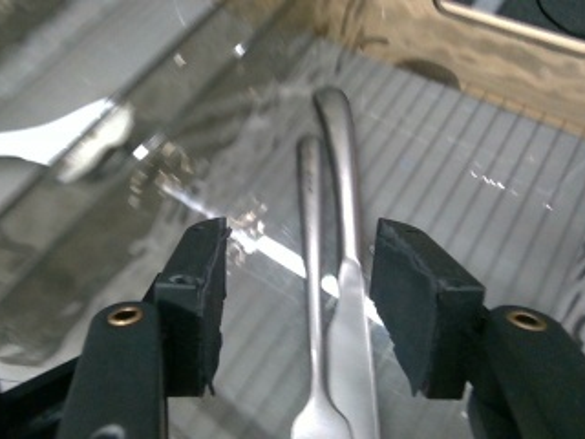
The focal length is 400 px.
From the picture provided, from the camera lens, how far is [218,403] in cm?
16.0

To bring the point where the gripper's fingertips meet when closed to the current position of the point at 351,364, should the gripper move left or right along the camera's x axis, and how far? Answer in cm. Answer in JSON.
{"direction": "right", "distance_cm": 2.4}

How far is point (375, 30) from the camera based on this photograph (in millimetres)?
235

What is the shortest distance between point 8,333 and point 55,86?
17.2cm

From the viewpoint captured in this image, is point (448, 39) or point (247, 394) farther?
point (448, 39)

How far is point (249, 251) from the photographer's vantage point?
0.619 feet

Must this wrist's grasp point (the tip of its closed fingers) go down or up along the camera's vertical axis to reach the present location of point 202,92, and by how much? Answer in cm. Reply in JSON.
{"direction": "up", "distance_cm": 6.3}

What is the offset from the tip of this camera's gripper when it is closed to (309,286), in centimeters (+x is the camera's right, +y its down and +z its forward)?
(0.8, 2.3, 6.7)

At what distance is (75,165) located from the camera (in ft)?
0.435

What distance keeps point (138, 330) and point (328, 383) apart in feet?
0.385

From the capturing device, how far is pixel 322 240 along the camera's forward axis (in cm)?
18.8

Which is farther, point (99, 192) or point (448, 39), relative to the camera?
point (448, 39)

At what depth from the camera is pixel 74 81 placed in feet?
0.815

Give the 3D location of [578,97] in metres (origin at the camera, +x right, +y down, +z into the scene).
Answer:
(0.141, -0.060, 0.207)

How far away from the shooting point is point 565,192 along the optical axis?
197 millimetres

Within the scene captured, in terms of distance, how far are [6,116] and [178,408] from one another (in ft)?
0.695

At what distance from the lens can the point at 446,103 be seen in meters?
0.223

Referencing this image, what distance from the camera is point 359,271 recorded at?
178 millimetres

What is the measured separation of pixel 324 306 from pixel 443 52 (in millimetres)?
156

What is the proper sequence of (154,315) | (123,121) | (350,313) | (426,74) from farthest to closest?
(426,74), (350,313), (123,121), (154,315)

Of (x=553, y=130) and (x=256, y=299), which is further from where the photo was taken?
(x=553, y=130)

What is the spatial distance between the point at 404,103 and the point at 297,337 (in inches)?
5.52

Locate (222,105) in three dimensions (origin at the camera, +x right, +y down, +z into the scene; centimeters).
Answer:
(-3.4, -5.4, 18.7)

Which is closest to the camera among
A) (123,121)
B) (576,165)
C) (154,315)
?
(154,315)

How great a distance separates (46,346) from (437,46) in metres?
0.249

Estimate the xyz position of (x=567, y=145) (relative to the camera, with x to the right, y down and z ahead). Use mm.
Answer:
(136, -37, 208)

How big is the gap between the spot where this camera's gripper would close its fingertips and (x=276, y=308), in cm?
7.2
